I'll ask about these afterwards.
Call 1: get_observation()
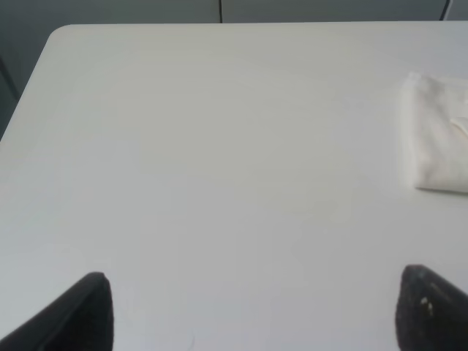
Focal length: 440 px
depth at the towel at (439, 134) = 48.9 centimeters
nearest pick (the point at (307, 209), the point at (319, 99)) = the point at (307, 209)
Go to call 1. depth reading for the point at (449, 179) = 45.1 centimeters
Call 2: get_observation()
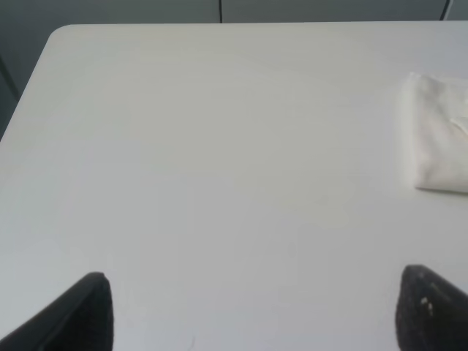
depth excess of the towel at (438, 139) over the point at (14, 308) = 10.9 centimeters
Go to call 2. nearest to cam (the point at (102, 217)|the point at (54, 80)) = the point at (102, 217)
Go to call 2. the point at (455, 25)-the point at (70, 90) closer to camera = the point at (70, 90)
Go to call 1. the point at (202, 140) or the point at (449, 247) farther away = the point at (202, 140)
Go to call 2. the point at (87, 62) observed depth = 59.2 centimeters
